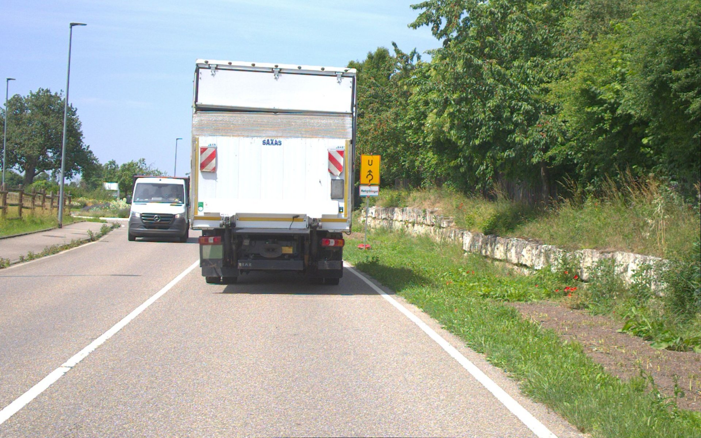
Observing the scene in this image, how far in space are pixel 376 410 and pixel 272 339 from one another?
4.66m

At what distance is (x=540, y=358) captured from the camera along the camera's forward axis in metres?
11.4

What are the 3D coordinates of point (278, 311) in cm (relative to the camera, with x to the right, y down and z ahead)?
(-95, 131, 1706)

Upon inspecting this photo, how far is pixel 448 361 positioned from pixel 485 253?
19220 millimetres

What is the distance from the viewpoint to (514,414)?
29.8ft

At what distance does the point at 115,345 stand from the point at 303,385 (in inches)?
130

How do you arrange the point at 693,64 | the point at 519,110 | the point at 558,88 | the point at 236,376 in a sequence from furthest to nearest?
the point at 519,110
the point at 558,88
the point at 693,64
the point at 236,376

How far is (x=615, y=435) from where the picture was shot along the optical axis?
7.87 m

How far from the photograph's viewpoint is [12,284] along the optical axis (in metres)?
20.9

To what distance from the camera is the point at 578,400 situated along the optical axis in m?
9.13

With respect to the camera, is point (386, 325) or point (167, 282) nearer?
point (386, 325)

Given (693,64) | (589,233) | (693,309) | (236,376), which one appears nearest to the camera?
(236,376)

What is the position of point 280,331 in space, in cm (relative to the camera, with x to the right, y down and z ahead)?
(-79, 135, 1452)

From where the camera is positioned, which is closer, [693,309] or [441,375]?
[441,375]

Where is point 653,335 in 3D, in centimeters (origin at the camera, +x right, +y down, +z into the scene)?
(368, 145, 1510)

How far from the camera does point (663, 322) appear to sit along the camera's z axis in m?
15.3

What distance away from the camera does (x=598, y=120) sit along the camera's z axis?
23651 millimetres

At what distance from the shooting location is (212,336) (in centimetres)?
1393

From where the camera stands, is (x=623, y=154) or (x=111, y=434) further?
(x=623, y=154)

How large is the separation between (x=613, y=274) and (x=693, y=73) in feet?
10.4

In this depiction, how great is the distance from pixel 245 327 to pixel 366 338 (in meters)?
1.83

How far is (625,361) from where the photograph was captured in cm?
1289

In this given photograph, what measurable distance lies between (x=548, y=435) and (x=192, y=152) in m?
11.7
